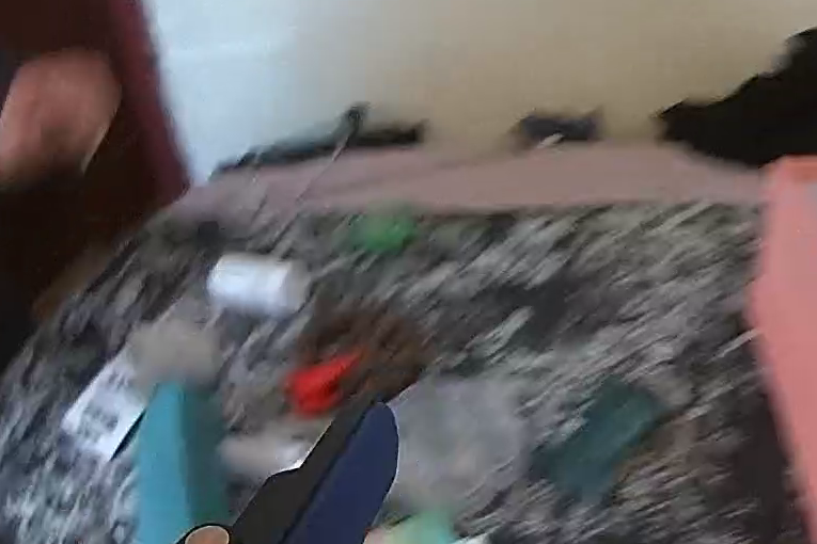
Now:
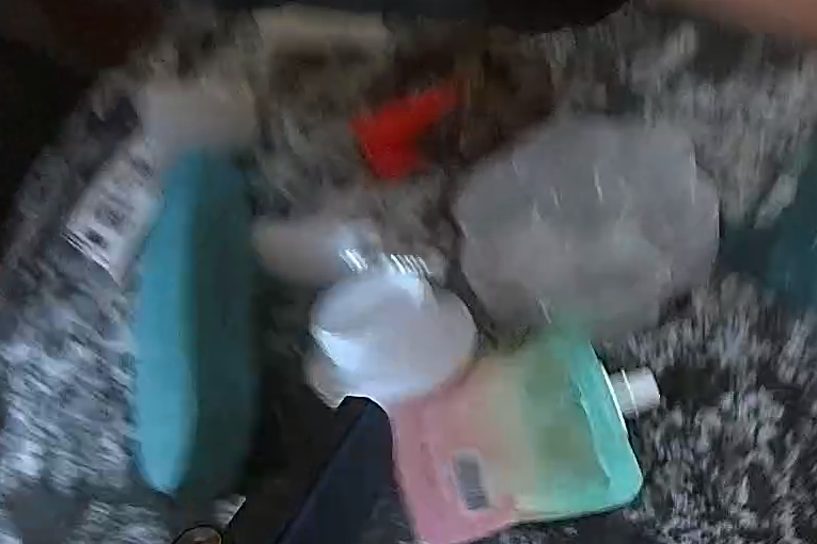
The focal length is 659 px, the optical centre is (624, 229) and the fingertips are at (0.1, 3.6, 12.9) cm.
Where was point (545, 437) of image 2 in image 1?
out of view
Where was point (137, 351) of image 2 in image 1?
[136, 510]
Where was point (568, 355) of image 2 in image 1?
[432, 526]
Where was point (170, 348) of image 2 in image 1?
[172, 503]
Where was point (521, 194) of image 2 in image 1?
[402, 427]
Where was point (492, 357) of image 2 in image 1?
[384, 527]
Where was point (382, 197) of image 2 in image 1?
[307, 426]
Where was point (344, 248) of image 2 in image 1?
[286, 456]
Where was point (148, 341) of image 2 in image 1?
[153, 499]
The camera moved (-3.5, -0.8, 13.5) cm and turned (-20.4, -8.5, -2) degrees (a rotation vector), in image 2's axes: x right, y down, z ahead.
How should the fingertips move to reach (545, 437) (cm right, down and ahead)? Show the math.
In image 1: out of view, so can't triangulate
Depth by eye: about 18.9 cm
Right of the camera: about -2.4 cm
Down from the camera: about 6.3 cm
From the fingertips = (right, down, depth) - fingertips = (-2.4, 6.3, 18.9) - (0.1, 3.6, 12.9) = (-2.5, 2.7, 6.0) cm
Between the fingers? no
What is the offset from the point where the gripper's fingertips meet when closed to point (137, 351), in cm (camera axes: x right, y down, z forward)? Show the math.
In image 1: (136, 510)
Lens distortion: too large to triangulate
Depth by eye: about 20.4 cm
Right of the camera: about -19.2 cm
Down from the camera: about 4.8 cm
From the fingertips = (right, down, depth) - fingertips = (-19.2, 4.8, 20.4) - (0.1, 3.6, 12.9) = (-19.3, 1.2, 7.5) cm
Between the fingers? no
